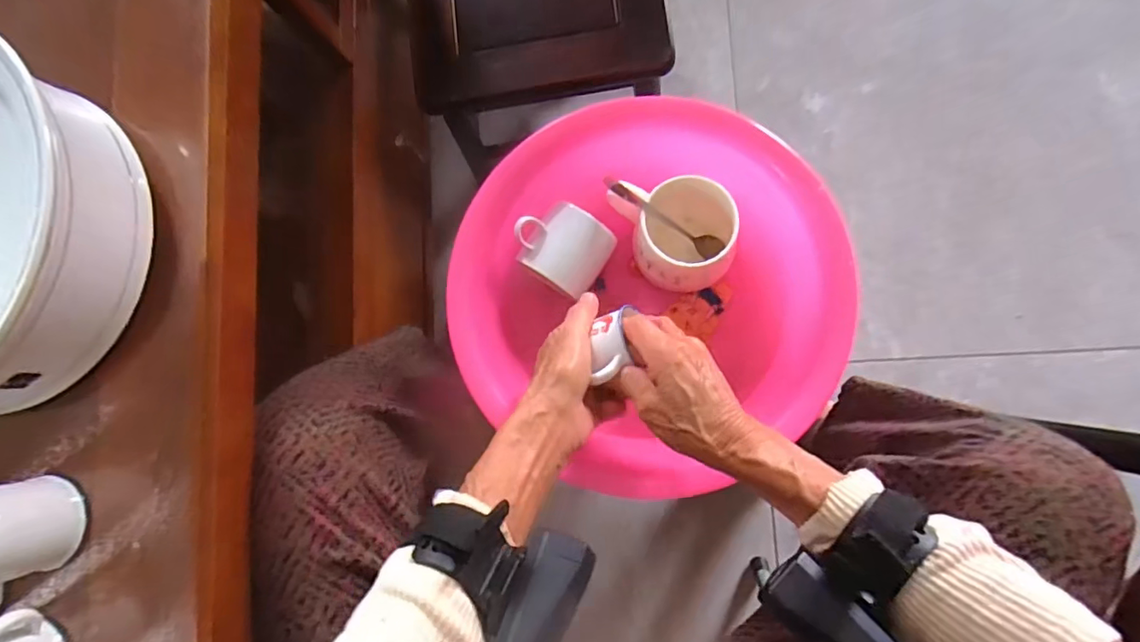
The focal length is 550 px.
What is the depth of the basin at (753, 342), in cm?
47.3
